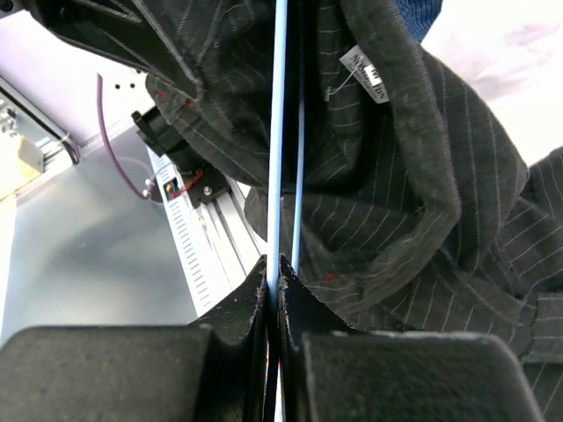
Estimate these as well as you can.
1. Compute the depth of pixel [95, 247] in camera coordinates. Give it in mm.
Roughly 604mm from the viewpoint.
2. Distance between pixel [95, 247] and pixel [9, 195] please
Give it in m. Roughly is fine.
My estimate is 0.38m.
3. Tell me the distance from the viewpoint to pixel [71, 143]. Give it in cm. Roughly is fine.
Roughly 78cm from the viewpoint.
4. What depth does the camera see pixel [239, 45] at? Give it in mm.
The camera is 149mm from pixel [239, 45].
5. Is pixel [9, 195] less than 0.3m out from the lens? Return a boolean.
False
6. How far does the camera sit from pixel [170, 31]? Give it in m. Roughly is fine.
About 0.13m.
